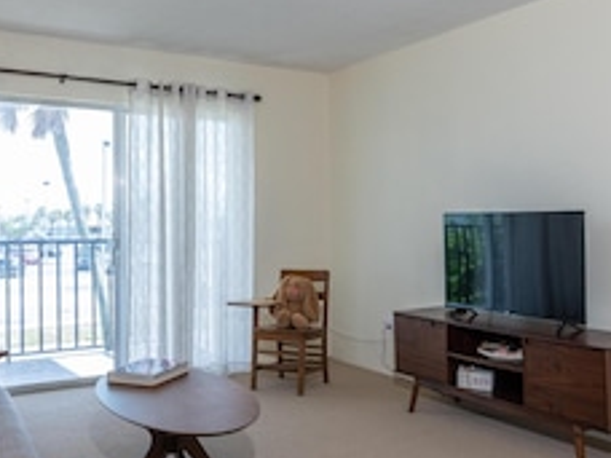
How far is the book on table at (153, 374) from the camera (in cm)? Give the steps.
Endpoints: (107, 373), (189, 373)
True size ≈ 38.8 cm
Size in pixels = 189 − 107 = 82 px
Focal length ≈ 690 px
Distance from the camera = focal length × true size ÷ size in pixels = 690 × 38.8 ÷ 82 = 326.5 cm
